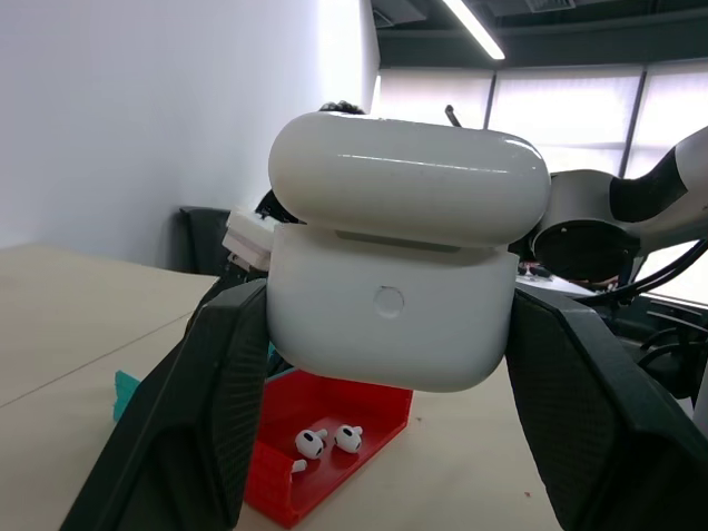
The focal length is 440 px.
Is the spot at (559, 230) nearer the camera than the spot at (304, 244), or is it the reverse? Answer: the spot at (304, 244)
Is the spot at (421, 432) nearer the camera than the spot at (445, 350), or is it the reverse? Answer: the spot at (445, 350)
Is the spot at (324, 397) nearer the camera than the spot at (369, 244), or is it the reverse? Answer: the spot at (369, 244)
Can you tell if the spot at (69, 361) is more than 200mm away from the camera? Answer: yes
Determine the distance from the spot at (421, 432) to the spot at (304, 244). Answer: roughly 296mm
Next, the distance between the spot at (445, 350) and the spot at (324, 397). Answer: roughly 275mm
